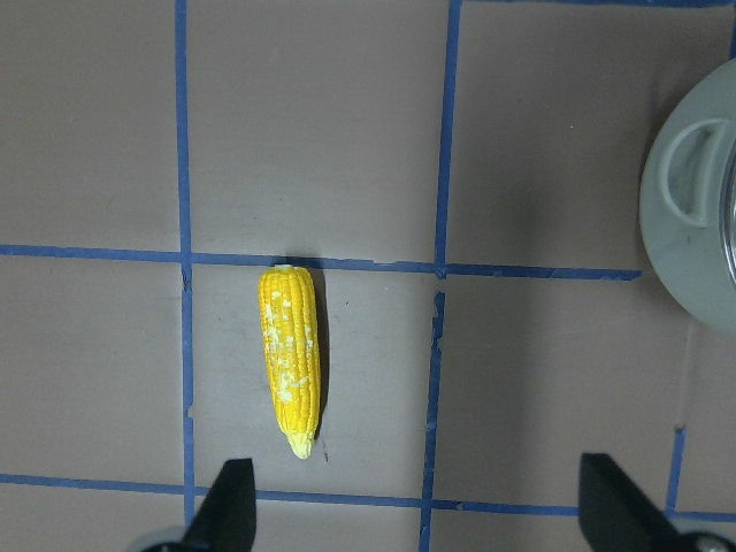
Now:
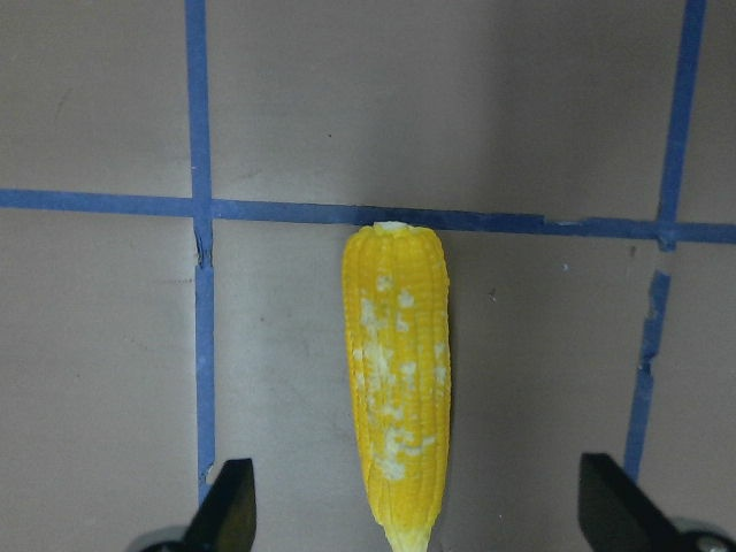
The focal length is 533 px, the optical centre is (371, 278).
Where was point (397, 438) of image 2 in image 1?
[286, 378]
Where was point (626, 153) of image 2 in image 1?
[413, 226]
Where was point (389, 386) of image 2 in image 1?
[280, 349]
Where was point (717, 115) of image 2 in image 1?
[460, 206]
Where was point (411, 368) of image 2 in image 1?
[290, 339]
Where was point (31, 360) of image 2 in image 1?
[88, 343]
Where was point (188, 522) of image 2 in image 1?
[176, 439]
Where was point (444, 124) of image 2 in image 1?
[315, 212]
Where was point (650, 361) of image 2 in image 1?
[437, 341]
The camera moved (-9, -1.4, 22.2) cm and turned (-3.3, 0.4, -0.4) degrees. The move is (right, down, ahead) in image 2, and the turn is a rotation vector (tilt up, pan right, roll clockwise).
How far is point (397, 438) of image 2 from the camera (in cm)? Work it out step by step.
In image 1: (286, 378)
Lens distortion: small
With the camera's turn undone = (286, 378) rotated by (3.3, -0.4, 0.4) degrees = (282, 346)
Disparity in x = 282 - 397 = -115 px
Pixels from centre = 282 - 371 = -89 px
Depth = (focal length * move right - pixels from centre * move ahead) / disparity = (533 * (-9) - (-89) * 22.2) / (-115) = (-4797 - (-1975.8)) / (-115) = -2821.2 / (-115) = 24.5 cm
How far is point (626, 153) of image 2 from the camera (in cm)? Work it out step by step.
In image 1: (413, 226)
Lens distortion: small
With the camera's turn undone = (413, 226) rotated by (3.3, -0.4, 0.4) degrees = (410, 195)
Disparity in x = 410 - 626 = -216 px
Pixels from centre = 410 - 371 = 39 px
Depth = (focal length * move right - pixels from centre * move ahead) / disparity = (533 * (-9) - 39 * 22.2) / (-216) = (-4797 - 865.8) / (-216) = -5662.8 / (-216) = 26.2 cm
